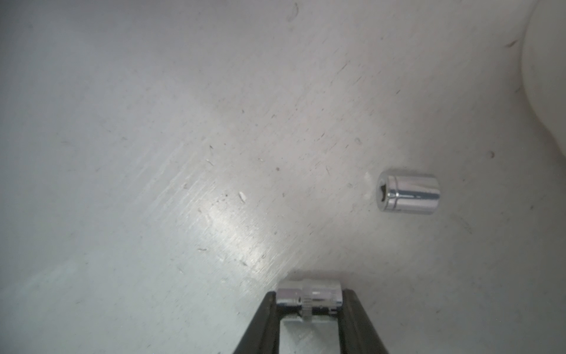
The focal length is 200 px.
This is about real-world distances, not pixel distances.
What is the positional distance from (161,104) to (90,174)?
0.165 feet

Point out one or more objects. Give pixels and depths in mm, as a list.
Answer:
- off-white desktop (153,153): 99 mm
- small chrome socket (308,292): 86 mm

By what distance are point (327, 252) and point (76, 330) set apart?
0.139 metres

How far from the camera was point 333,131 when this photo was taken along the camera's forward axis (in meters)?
0.094

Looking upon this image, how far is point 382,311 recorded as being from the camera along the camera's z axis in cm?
9.5

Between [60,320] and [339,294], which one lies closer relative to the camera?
[339,294]

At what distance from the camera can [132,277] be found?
10.2 cm

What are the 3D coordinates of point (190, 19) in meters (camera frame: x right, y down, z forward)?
(-0.049, -0.074, 0.095)

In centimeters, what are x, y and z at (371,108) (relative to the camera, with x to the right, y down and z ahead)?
(3.7, -3.3, 9.3)

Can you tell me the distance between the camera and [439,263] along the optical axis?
0.306 ft

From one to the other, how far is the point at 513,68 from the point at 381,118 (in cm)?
6.0

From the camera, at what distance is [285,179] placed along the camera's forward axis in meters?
0.096

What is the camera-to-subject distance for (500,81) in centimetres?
8.9

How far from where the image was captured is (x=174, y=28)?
9.6 centimetres

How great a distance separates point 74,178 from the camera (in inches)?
3.99
